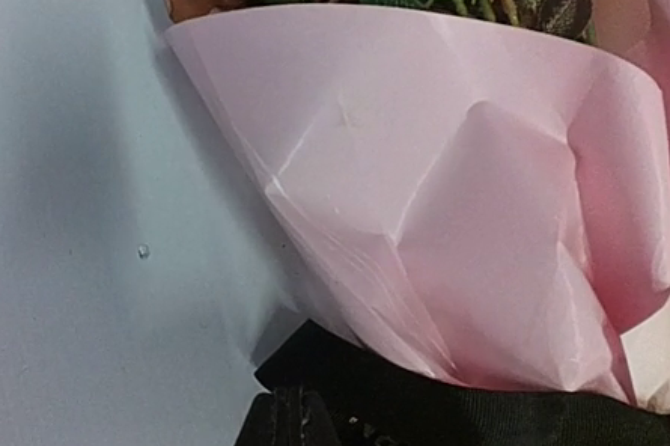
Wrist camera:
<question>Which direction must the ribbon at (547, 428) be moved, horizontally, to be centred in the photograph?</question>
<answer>left</answer>
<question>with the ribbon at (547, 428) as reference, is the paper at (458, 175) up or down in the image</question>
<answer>up</answer>
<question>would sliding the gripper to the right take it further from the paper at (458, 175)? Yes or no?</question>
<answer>No</answer>
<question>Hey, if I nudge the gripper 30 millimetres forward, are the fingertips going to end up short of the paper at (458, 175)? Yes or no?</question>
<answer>Yes</answer>
